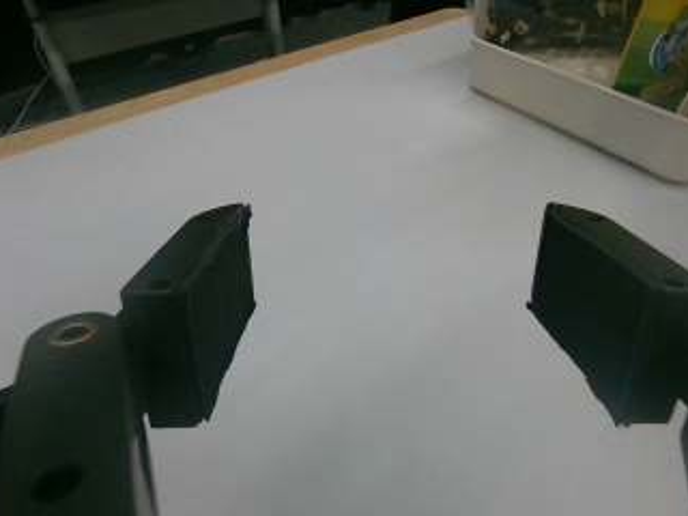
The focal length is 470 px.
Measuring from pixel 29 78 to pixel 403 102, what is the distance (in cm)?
196.9

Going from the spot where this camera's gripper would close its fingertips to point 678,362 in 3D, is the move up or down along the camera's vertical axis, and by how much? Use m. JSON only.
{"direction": "down", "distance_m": 0.022}

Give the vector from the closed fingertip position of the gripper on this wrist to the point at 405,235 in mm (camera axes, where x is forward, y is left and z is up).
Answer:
(188, -30, 10)

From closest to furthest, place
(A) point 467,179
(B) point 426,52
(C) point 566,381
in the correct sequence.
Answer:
(C) point 566,381
(A) point 467,179
(B) point 426,52

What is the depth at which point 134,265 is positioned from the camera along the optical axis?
0.920ft

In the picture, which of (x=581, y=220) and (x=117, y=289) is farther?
(x=117, y=289)

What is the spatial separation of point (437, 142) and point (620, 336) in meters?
0.311

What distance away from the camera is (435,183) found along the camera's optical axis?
33.3 centimetres

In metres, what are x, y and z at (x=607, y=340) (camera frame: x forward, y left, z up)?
(0.083, -0.048, -0.015)

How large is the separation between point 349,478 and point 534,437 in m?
0.083

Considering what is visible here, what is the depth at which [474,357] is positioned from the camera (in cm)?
23.1

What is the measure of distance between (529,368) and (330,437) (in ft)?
0.337

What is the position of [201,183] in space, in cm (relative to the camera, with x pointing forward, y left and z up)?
(33.7, 10.1, 5.3)

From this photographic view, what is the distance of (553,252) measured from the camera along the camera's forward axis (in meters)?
0.100

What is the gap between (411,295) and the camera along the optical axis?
260 mm

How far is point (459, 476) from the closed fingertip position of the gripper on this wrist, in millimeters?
132

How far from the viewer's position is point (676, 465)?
191 millimetres

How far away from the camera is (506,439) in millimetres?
201

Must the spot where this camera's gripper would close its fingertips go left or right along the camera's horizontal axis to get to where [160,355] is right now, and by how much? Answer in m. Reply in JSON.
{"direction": "left", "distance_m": 0.040}

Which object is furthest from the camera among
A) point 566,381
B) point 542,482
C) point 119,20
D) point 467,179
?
point 119,20

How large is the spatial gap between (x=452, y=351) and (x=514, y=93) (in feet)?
0.862

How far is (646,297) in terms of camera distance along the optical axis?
73 millimetres

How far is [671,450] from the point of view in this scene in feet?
0.640

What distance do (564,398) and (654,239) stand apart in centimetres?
14.4

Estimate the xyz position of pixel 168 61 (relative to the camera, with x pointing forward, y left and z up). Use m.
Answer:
(2.066, 0.762, 0.859)

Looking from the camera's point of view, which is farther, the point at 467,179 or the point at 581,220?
the point at 467,179

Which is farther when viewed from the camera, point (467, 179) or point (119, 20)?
point (119, 20)
